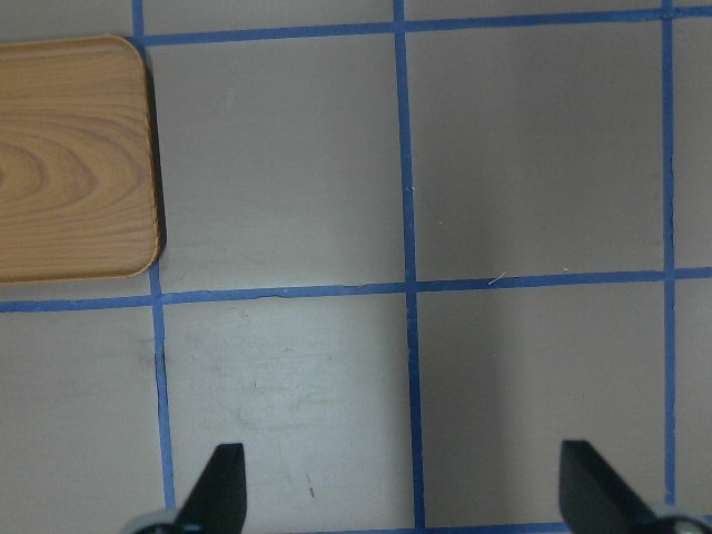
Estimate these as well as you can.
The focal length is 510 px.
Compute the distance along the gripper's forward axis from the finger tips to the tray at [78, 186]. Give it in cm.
33.8 centimeters
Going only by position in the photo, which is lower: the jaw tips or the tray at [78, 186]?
the jaw tips
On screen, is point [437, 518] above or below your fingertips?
below
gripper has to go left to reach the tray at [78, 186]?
yes
